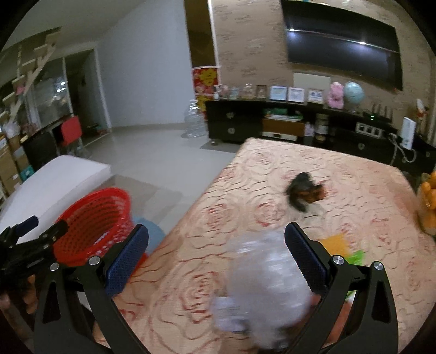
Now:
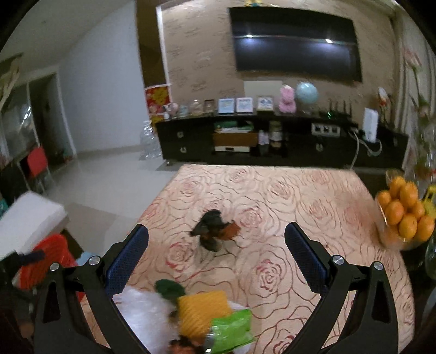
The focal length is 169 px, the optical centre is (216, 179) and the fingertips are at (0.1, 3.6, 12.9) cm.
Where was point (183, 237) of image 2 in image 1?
[269, 198]
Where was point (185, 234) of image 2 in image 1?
[270, 196]
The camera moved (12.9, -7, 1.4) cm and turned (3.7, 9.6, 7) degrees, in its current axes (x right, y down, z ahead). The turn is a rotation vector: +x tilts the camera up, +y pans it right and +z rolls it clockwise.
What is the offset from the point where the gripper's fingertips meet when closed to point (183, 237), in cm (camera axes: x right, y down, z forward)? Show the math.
Match in image 1: (269, 198)
Lens distortion: too large to triangulate
Depth ≈ 33.5 cm
Right of the camera ≈ -7.0 cm
Down from the camera ≈ 12.2 cm
From the fingertips = (right, down, depth) - fingertips = (-7.0, 12.2, 33.5) - (0.1, 3.6, 12.9) = (-7.1, 8.6, 20.6) cm
Would the fingertips close on that exact spot? no
